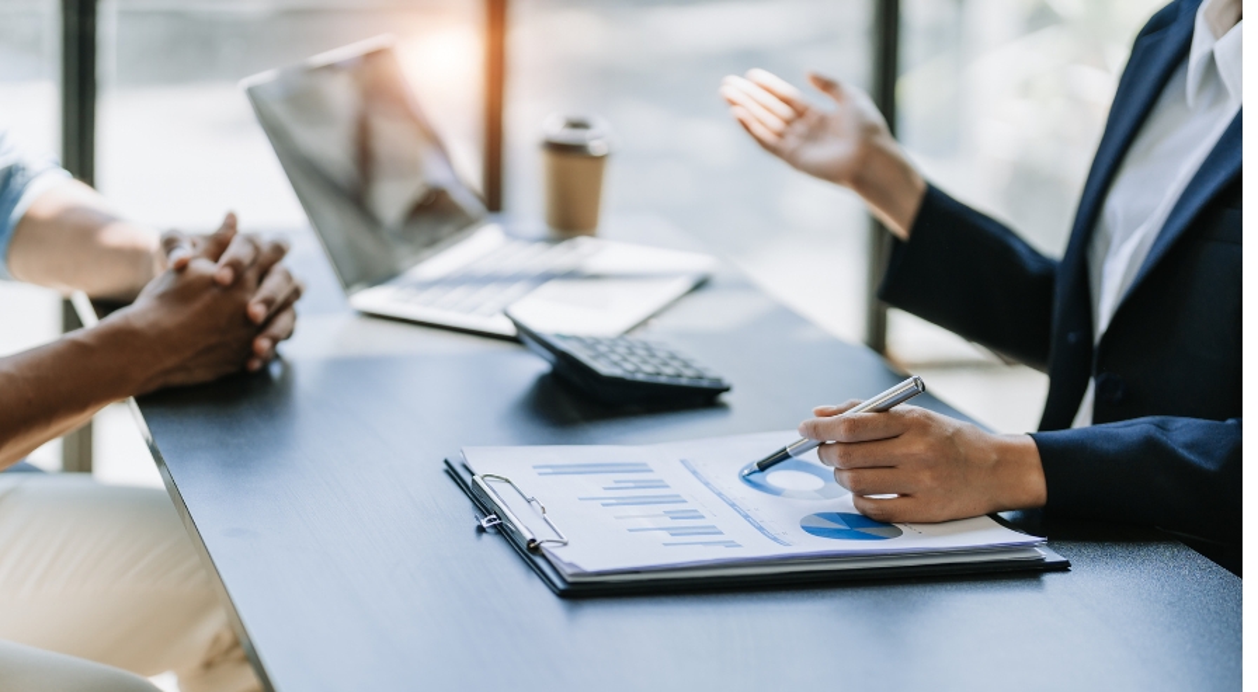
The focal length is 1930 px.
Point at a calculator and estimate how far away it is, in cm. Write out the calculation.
Pixel: (624, 368)
Edges: (520, 340), (727, 390)
Size in the image = √((727 - 520)² + (390 - 340)²) = 213 px
Actual size ≈ 14.6 cm
Depth = focal length · actual size / size in the image = 1930 · 14.6 / 213 = 132.3 cm
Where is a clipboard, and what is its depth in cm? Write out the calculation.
Pixel: (664, 586)
Edges: (475, 527), (1064, 569)
Size in the image = √((1064 - 475)² + (569 - 527)²) = 590 px
Actual size ≈ 32.1 cm
Depth = focal length · actual size / size in the image = 1930 · 32.1 / 590 = 105.0 cm
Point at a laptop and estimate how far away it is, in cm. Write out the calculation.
Pixel: (435, 214)
Edges: (242, 83), (629, 327)
Size in the image = √((629 - 242)² + (327 - 83)²) = 457 px
Actual size ≈ 38.0 cm
Depth = focal length · actual size / size in the image = 1930 · 38.0 / 457 = 160.5 cm
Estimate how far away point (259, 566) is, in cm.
102.6
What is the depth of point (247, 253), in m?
1.43
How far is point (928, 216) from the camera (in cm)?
147.1
